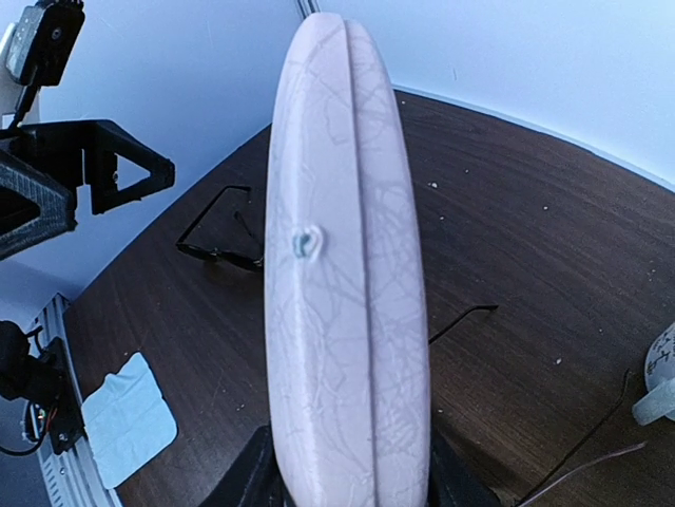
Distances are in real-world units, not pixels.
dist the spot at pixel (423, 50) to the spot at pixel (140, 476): 71.2 cm
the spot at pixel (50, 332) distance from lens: 47.2 cm
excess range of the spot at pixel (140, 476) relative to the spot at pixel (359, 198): 22.6 cm
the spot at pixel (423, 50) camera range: 51.9 cm
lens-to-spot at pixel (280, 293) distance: 6.2 cm
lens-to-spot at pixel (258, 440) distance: 8.1 cm
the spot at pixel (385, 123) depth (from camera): 7.0 cm
